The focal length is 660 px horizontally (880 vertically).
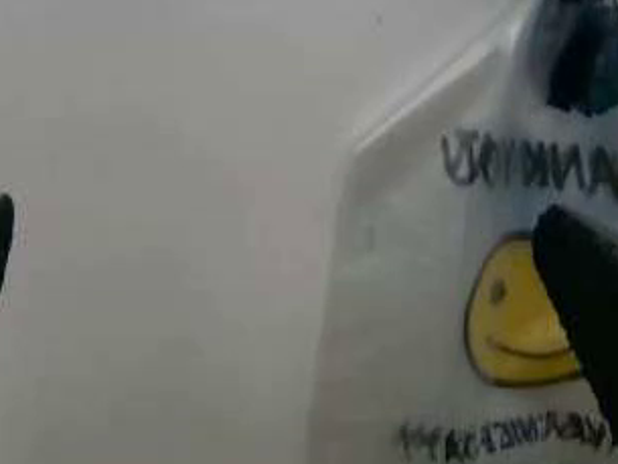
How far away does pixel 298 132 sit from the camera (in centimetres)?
42.6

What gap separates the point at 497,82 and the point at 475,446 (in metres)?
0.193

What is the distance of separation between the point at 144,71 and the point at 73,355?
140 mm

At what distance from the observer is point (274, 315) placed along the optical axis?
440 millimetres

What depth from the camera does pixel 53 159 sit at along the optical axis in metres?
0.378

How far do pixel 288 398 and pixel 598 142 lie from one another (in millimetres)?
252

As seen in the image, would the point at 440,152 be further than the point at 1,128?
Yes

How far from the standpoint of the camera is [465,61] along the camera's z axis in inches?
17.65

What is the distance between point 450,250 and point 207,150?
17.2 centimetres

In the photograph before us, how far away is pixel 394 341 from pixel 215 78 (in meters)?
0.180

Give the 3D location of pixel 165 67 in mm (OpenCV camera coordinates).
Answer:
(-88, -75, 392)

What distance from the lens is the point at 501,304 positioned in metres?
0.484

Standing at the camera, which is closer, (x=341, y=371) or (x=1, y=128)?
(x=1, y=128)

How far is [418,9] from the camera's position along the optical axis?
439 mm

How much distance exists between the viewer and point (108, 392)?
0.412 metres

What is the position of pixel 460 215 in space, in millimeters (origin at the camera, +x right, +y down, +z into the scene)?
(99, -8, 455)

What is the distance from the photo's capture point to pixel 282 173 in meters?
0.427

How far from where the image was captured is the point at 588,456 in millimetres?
532

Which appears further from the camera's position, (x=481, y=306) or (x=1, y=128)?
(x=481, y=306)

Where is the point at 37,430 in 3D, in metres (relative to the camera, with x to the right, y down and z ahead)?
(-0.172, 0.095, 0.400)

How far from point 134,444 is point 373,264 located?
181 millimetres
